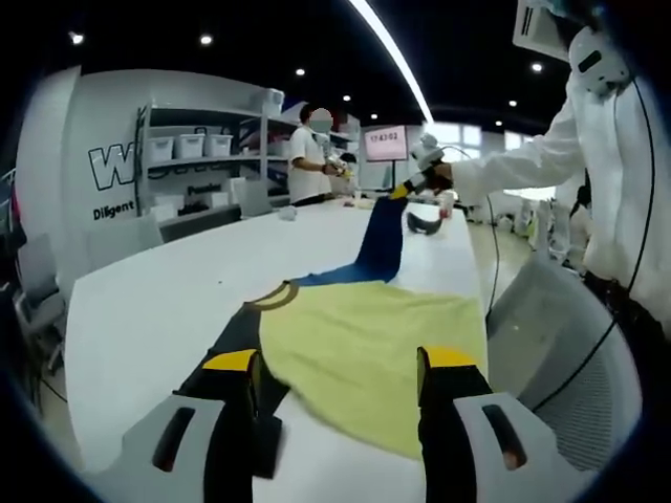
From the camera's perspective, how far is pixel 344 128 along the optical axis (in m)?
4.605

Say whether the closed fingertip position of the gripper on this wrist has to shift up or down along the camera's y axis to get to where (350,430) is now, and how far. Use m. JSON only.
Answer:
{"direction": "down", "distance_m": 0.143}

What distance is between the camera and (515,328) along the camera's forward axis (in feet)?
0.929

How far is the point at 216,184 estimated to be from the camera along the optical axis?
101.48 inches

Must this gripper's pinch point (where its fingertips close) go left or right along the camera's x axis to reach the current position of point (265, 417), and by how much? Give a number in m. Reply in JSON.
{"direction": "left", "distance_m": 0.081}

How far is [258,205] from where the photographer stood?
7.532ft

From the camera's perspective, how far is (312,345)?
31.6 cm

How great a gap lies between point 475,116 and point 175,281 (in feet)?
20.029

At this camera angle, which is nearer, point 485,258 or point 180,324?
point 180,324

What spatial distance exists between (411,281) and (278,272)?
13.36 inches

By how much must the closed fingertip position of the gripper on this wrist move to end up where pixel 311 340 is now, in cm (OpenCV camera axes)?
(-4.2, 8.9, 20.2)

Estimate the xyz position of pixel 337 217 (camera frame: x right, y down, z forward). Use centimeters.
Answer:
(-1.9, -18.9, 124.7)

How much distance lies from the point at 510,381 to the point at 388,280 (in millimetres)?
364

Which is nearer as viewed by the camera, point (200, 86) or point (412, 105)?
point (200, 86)

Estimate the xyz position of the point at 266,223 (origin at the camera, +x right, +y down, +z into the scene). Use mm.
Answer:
(-387, -143, 1118)

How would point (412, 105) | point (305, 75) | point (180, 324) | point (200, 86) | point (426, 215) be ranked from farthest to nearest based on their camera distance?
1. point (412, 105)
2. point (305, 75)
3. point (200, 86)
4. point (426, 215)
5. point (180, 324)

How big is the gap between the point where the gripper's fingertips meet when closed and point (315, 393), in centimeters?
16.1

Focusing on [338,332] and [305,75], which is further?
[305,75]

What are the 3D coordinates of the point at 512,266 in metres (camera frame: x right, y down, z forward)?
(2.497, 0.229, 2.520)

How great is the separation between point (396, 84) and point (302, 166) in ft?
11.444

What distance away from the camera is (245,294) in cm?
45.0

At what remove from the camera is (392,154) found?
2.016m

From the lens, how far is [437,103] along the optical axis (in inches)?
144.63

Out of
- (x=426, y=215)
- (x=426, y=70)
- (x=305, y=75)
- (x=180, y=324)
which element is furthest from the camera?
(x=305, y=75)

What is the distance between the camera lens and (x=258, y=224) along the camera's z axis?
109.6cm

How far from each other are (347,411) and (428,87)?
4.874 metres

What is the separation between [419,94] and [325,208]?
126.36 inches
